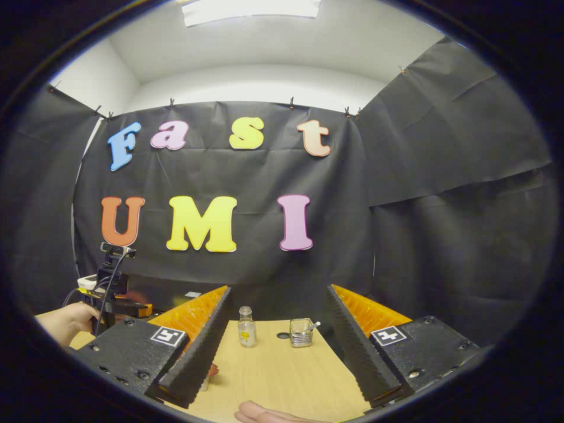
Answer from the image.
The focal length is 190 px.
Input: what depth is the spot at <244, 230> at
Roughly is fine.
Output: 88 cm
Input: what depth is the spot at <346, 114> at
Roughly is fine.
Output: 110 cm
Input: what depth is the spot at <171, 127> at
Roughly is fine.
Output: 89 cm
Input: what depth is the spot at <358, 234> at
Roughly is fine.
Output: 91 cm
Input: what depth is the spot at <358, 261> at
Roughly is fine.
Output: 88 cm
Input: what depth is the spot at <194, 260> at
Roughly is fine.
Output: 80 cm
